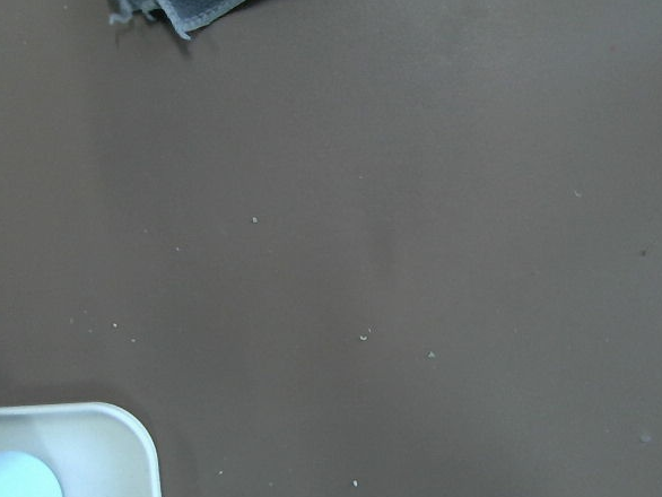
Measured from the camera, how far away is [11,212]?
0.288m

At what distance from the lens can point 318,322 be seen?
27.5cm

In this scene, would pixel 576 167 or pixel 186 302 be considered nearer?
pixel 576 167

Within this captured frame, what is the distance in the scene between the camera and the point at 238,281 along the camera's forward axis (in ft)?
0.911

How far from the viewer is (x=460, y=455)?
0.271 metres

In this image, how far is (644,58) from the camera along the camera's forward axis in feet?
0.832

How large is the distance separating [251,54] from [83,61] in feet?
0.304

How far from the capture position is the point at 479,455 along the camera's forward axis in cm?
27.0

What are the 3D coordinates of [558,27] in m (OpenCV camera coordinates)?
(0.113, -0.110, 0.257)

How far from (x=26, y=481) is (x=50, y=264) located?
0.119 metres

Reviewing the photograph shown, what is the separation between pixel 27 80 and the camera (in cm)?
28.4

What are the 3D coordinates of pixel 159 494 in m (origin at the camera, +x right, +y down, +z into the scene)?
(-0.092, 0.133, 0.284)

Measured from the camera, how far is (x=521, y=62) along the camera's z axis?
25.9 cm

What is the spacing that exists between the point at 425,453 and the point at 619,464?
0.097 m

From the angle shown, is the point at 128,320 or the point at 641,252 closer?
the point at 641,252

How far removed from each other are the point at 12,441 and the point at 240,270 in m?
0.161

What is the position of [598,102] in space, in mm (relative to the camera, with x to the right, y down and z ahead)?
(132, -72, 257)

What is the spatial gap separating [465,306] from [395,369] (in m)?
0.049

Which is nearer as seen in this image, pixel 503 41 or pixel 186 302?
pixel 503 41

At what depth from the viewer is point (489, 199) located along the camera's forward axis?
0.865 feet

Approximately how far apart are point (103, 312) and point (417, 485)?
191mm
